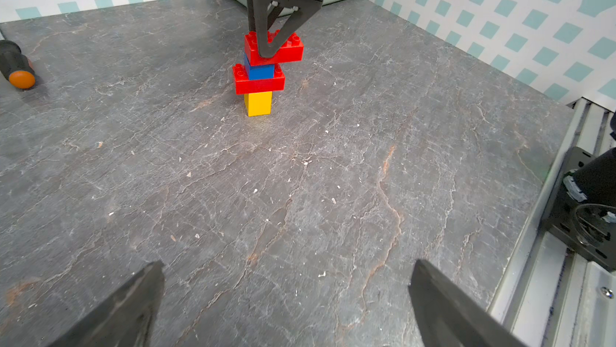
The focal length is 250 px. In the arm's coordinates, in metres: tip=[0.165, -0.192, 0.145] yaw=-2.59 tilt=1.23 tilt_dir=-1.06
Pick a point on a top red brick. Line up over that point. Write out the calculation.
Top red brick: pixel (291, 51)
Spot straight below the gripper: (267, 335)
Offset right in the picture ≈ 0.012 m
Offset up in the picture ≈ 0.240 m
Picture right, in the arm's axes = (cos(yaw), sin(yaw)) = (cos(-2.59), sin(-2.59)) = (-0.852, -0.524)
Picture up, in the arm's axes = (-sin(yaw), cos(yaw)) = (0.524, -0.852)
Move = offset right × picture right + offset up × picture up = 0.012 × (-0.852, -0.524) + 0.240 × (0.524, -0.852) = (0.116, -0.211) m
Goal = tip + move = (0.165, -0.192) + (0.116, -0.211) = (0.281, -0.403) m
Distance to move = √(0.116² + (-0.211)²) = 0.241 m
Lined up before the move (within 0.02 m)? 0.241 ≥ 0.02, so no
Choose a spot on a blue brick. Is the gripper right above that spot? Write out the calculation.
Blue brick: pixel (258, 71)
Spot straight below the gripper: (267, 335)
Offset right in the picture ≈ -0.027 m
Offset up in the picture ≈ 0.234 m
Picture right, in the arm's axes = (cos(yaw), sin(yaw)) = (cos(-2.59), sin(-2.59)) = (-0.852, -0.524)
Picture up, in the arm's axes = (-sin(yaw), cos(yaw)) = (0.524, -0.852)
Move = offset right × picture right + offset up × picture up = -0.027 × (-0.852, -0.524) + 0.234 × (0.524, -0.852) = (0.146, -0.185) m
Goal = tip + move = (0.165, -0.192) + (0.146, -0.185) = (0.311, -0.377) m
Distance to move = √(0.146² + (-0.185)²) = 0.236 m
Lined up (within 0.02 m)? 0.236 ≥ 0.02, so no
